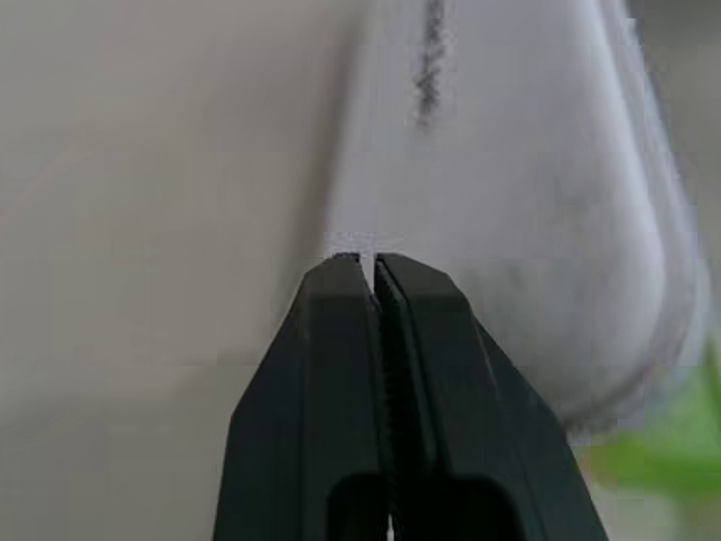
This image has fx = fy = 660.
Of the two, the spot at [568, 162] and the spot at [256, 388], which one is farther back? Answer: spot at [568, 162]
Please determine how far apart the spot at [266, 381] and the spot at [384, 421] are. Use centimetres. Just the number. Answer: 1.3
For this image, determine the depth of the spot at [266, 381]. Use centimetres. Just the number. Answer: 6.9
Please report the distance between the lens and the spot at [384, 421]. Use centimetres. Just the number. Answer: 6.5
Estimate how far from the lens the spot at [277, 129] is. Use centimetres. Just the number. Answer: 22.3
In this picture, how far from the camera is the spot at [559, 136]? Use centimetres. Just the number. Answer: 10.0
